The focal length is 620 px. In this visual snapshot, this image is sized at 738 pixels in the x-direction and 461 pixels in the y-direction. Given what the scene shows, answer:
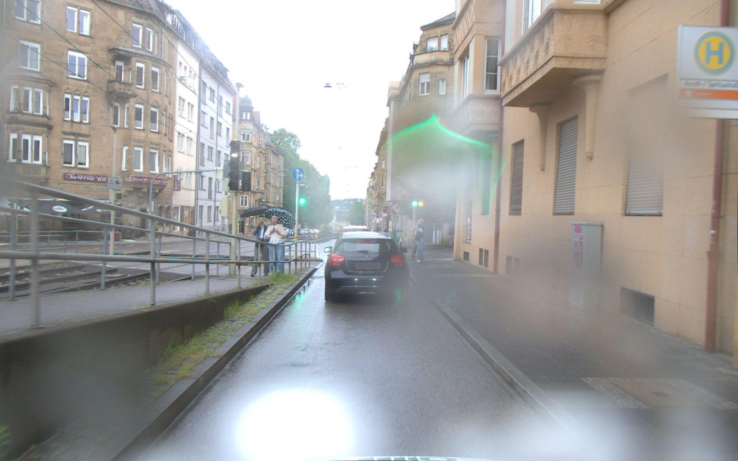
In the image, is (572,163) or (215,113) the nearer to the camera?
(572,163)

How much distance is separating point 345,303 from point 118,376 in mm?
7669

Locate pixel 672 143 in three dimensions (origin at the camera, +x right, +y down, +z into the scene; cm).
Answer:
(421, -113, 879)

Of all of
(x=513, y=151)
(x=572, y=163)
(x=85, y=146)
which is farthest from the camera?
(x=85, y=146)

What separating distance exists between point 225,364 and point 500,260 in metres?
13.7

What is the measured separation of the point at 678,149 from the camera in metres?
8.65

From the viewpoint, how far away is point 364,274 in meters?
12.3

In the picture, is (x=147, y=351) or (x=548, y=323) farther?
(x=548, y=323)

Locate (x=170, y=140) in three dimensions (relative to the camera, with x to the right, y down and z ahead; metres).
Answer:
(-19.98, -8.07, 60.61)

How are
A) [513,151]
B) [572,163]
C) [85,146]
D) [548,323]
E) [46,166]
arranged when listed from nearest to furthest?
[548,323], [572,163], [513,151], [46,166], [85,146]

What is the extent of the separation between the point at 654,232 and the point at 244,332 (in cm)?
614

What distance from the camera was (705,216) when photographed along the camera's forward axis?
794 cm

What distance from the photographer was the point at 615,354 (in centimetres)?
725

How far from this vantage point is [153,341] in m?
5.94

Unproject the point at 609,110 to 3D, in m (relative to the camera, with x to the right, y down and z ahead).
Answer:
(4.19, -1.99, 11.11)

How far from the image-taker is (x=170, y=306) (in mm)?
6677

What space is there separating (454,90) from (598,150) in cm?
1227

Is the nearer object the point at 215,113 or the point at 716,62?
the point at 716,62

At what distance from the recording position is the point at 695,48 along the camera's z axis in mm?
6463

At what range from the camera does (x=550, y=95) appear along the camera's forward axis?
534 inches

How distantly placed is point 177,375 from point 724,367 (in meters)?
5.60

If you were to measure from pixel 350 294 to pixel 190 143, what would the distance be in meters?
59.7

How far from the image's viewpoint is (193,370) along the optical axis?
6046 mm
